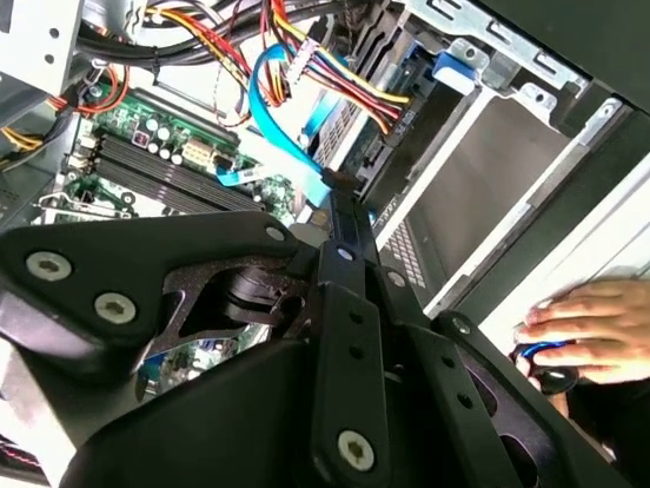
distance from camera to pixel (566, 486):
8.5 centimetres
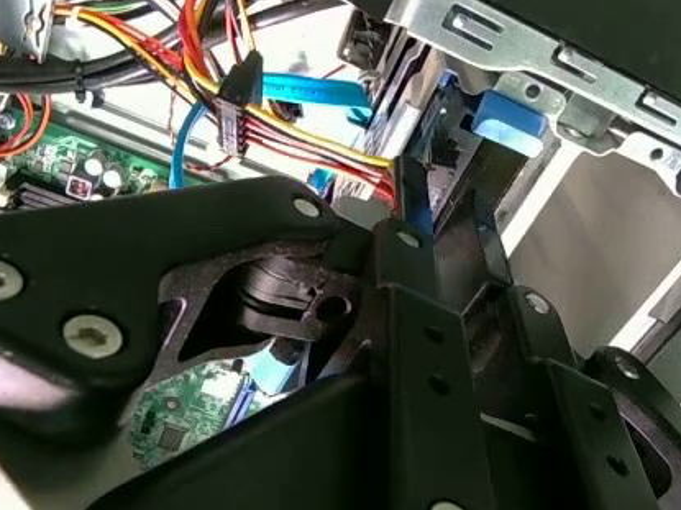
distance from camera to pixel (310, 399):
8.2 centimetres
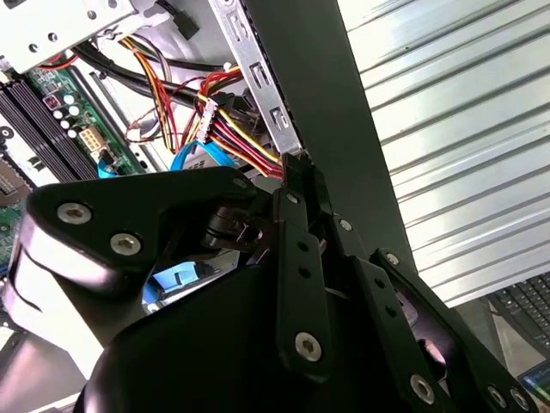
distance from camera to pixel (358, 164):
17.6 centimetres
